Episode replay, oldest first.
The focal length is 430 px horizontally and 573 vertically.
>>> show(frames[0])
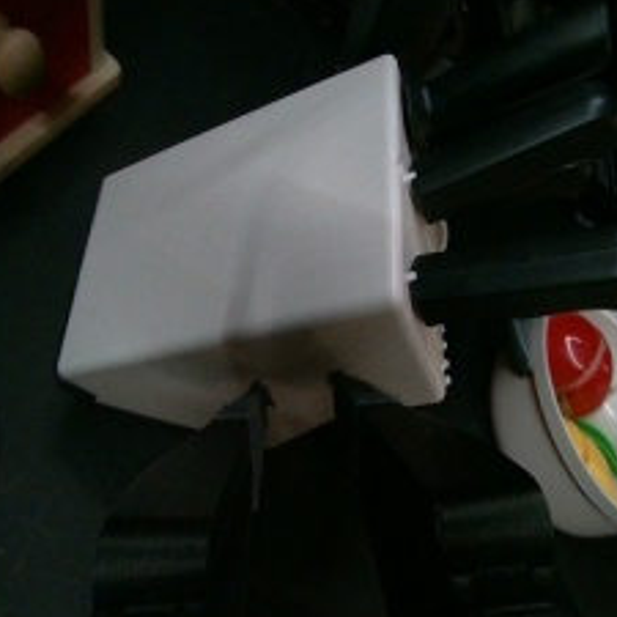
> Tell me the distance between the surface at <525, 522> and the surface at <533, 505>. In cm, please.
0.3 centimeters
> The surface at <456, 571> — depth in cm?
7.1 centimeters
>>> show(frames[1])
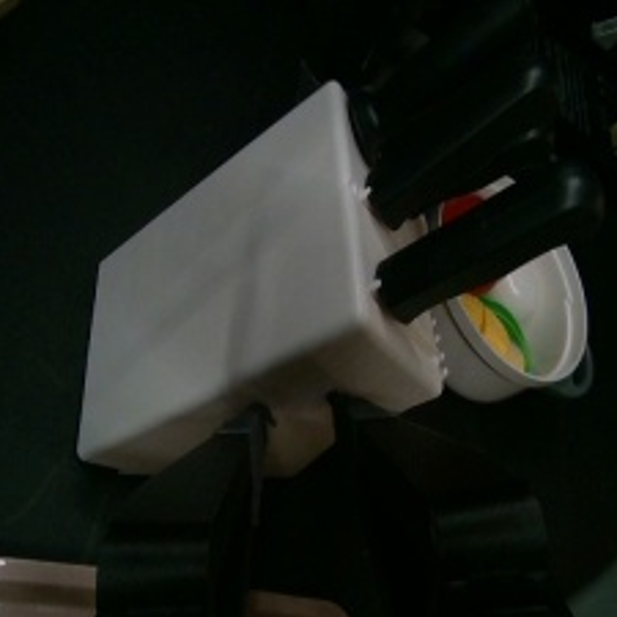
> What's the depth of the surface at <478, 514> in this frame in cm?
7.2 centimeters
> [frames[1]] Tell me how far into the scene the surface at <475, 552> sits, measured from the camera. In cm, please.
7.1 centimeters
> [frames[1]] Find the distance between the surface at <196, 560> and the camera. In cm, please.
6.8 centimeters
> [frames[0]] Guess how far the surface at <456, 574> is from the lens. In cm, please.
7.1 centimeters
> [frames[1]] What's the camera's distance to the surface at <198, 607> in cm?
6.7 centimeters
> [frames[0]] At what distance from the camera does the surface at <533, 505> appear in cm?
7.3 centimeters
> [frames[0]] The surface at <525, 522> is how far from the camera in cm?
7.2 centimeters
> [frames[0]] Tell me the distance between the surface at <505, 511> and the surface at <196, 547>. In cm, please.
5.2 centimeters
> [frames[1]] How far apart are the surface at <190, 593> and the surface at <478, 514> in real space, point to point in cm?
4.8 centimeters
